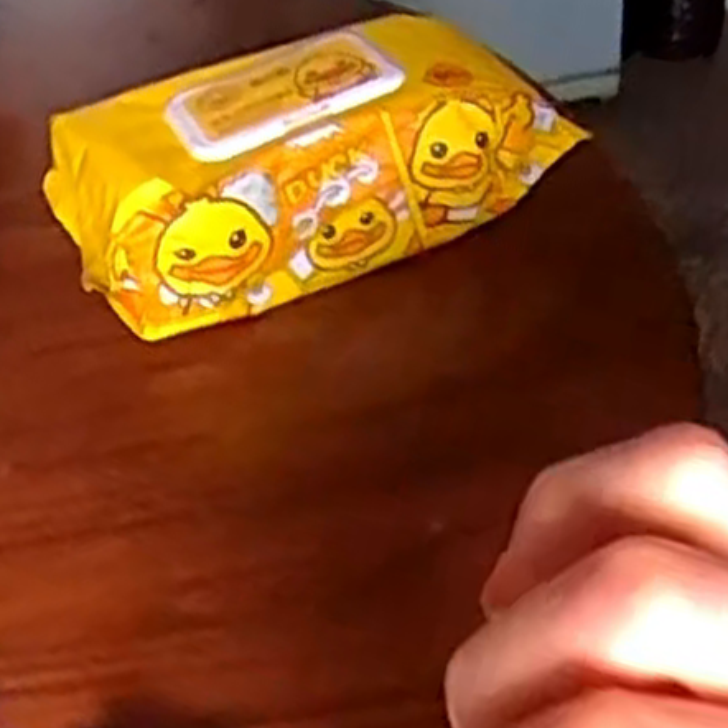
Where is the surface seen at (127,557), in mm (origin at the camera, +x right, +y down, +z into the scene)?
(-81, 66, 439)

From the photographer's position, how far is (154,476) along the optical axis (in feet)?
1.530

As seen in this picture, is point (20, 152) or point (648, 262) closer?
point (648, 262)

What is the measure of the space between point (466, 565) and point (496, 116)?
203mm

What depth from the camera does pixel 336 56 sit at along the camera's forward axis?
54.6 cm

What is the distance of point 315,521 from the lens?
17.51 inches

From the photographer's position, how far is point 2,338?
0.534m

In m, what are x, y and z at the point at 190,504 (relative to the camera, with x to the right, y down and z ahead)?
(-0.062, 0.050, 0.456)

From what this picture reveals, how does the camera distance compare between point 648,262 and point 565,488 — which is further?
point 648,262

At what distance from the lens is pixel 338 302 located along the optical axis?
550 mm

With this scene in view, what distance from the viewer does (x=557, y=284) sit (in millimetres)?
574

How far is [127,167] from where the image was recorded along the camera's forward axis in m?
0.511

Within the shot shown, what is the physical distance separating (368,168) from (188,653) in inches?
8.46

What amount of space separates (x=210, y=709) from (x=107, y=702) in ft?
0.106

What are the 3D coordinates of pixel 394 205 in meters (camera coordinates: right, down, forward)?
(0.013, -0.067, 0.539)

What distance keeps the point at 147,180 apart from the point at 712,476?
347 millimetres

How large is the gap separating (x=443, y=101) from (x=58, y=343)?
0.613 feet

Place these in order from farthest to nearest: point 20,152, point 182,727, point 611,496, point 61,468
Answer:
point 20,152, point 61,468, point 182,727, point 611,496

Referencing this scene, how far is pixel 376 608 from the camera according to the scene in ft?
1.364

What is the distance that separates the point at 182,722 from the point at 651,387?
0.951 ft

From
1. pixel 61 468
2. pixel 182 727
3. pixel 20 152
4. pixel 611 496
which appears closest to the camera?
pixel 611 496

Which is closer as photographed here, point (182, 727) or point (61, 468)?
point (182, 727)

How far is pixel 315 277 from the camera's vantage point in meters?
0.541
